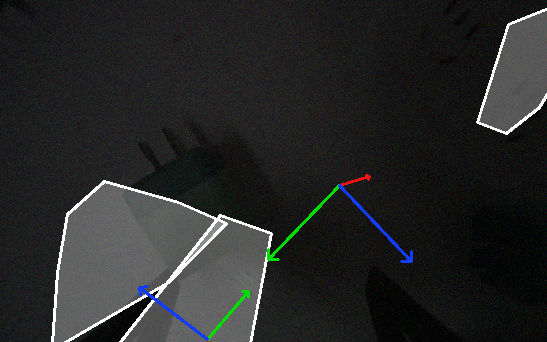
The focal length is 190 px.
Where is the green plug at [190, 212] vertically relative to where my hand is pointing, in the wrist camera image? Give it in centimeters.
Up 3.6 cm.
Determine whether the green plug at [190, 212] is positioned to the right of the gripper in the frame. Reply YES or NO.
NO.
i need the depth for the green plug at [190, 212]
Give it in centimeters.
Approx. 8.0 cm.
